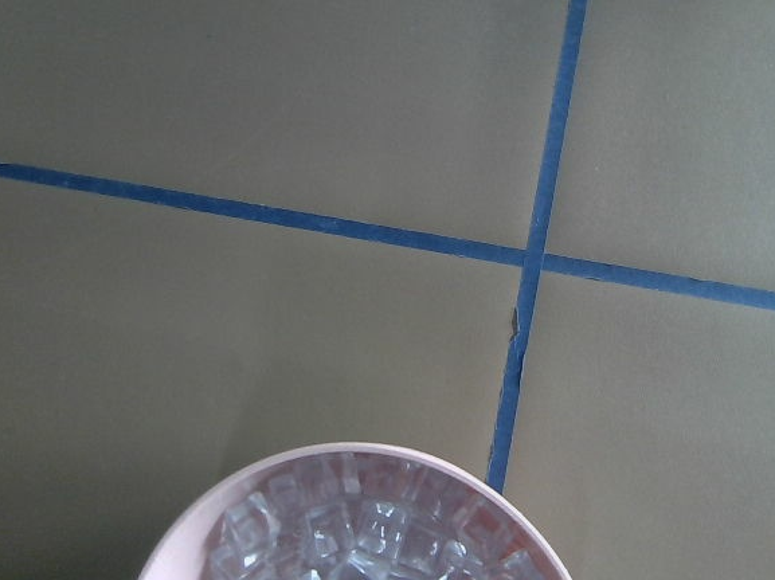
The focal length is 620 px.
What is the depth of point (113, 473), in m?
0.367
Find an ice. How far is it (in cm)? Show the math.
Location: (382, 520)
Edges: (359, 523), (403, 533)
Span in pixels = √((403 - 359)² + (533 - 523)²) = 45 px
True span ≈ 2.1 cm
Depth = focal length × true span / span in pixels = 620 × 2.1 / 45 = 28.9 cm
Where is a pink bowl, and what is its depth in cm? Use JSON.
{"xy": [177, 559], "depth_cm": 28.0}
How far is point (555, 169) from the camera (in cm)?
36.0
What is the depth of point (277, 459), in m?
0.260
